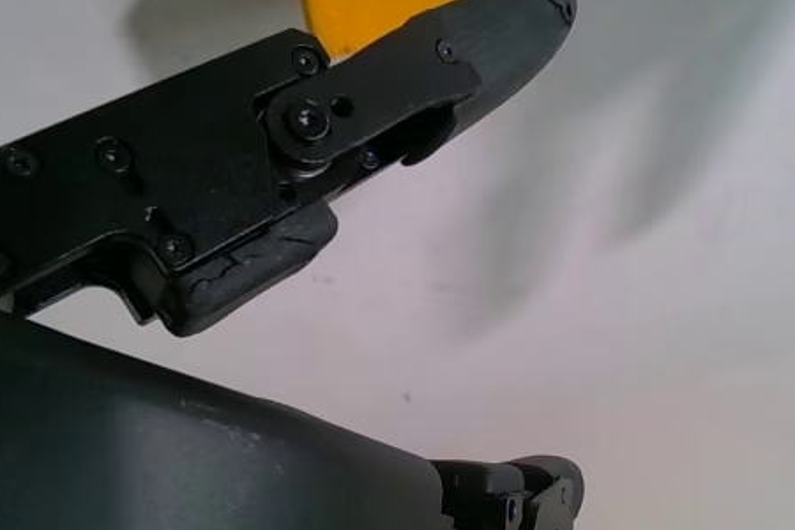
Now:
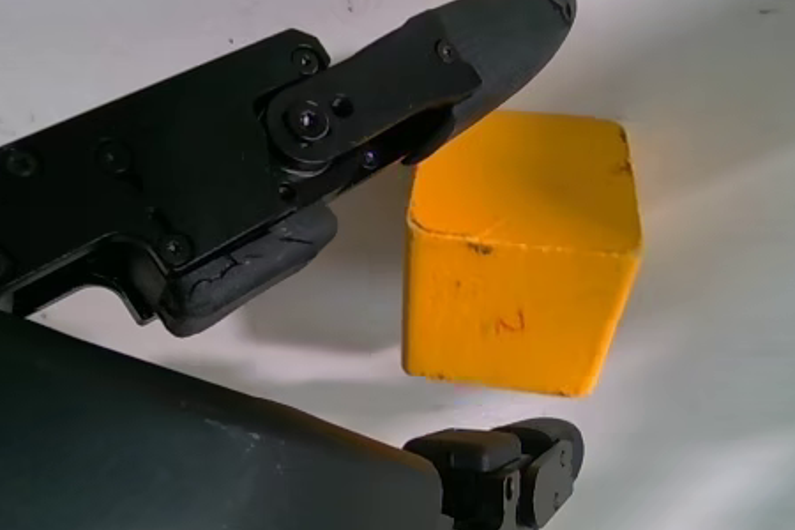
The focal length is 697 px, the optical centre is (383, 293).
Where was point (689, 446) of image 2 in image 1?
[565, 128]
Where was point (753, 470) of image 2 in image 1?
[621, 135]
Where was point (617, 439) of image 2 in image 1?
[505, 142]
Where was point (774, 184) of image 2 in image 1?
out of view
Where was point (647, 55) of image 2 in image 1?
out of view
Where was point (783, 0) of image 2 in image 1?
out of view
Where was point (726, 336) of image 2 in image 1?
out of view
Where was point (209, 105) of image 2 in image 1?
on the gripper
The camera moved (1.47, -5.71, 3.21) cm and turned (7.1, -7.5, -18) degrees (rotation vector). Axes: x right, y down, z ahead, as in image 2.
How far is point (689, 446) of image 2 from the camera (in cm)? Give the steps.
In image 1: (565, 128)
Lens distortion: small
Without the rotation = (565, 128) rotated by (-7.1, 7.5, 18) degrees = (692, 290)
Parallax in y = 290 - 446 = -156 px
Pixels from centre = 290 - 293 = -3 px
Depth = (focal length * move down - pixels from centre * move ahead) / parallax = (697 * (-5.71) - (-3) * 3.21) / (-156) = (-3979.87 - (-9.63)) / (-156) = -3970.24 / (-156) = 25.5 cm
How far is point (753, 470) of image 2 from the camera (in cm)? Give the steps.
In image 1: (621, 135)
Lens distortion: small
Without the rotation = (621, 135) rotated by (-7.1, 7.5, 18) degrees = (749, 315)
Parallax in y = 315 - 470 = -155 px
Pixels from centre = 315 - 293 = 22 px
Depth = (focal length * move down - pixels from centre * move ahead) / parallax = (697 * (-5.71) - 22 * 3.21) / (-155) = (-3979.87 - 70.62) / (-155) = -4050.49 / (-155) = 26.1 cm
